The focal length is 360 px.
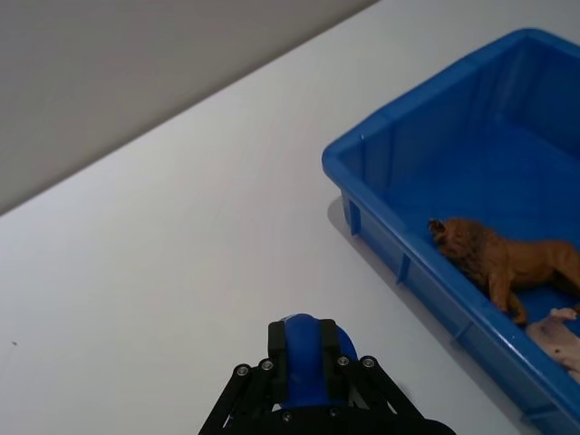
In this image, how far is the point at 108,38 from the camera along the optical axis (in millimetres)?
288

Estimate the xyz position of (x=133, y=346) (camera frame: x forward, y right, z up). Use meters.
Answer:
(0.226, -0.101, -0.086)

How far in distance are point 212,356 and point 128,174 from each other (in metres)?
0.18

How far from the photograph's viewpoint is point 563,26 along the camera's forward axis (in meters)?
0.34

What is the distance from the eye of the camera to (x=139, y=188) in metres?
0.30

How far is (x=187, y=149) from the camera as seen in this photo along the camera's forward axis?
317 millimetres

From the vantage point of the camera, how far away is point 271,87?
348mm

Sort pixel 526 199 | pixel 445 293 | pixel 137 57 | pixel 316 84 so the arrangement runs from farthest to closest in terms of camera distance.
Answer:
pixel 316 84, pixel 137 57, pixel 526 199, pixel 445 293

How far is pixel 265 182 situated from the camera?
0.28m

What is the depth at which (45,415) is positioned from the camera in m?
0.21

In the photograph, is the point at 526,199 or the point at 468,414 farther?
the point at 526,199

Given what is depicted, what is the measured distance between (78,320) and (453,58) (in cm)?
38.3

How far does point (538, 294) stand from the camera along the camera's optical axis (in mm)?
203

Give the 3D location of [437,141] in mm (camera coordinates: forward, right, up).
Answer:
(252, 103, 50)

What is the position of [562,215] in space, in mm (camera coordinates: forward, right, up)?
(229, 176, -2)

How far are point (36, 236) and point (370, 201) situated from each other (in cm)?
26.8

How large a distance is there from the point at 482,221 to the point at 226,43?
280 mm

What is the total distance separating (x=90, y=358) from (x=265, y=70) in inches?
11.60

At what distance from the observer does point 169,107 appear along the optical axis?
353 millimetres

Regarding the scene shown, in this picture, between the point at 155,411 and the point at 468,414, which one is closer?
the point at 468,414

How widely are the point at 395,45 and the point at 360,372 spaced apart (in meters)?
0.33

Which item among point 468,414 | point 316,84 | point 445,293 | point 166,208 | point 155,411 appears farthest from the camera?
point 316,84

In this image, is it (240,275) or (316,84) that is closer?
(240,275)
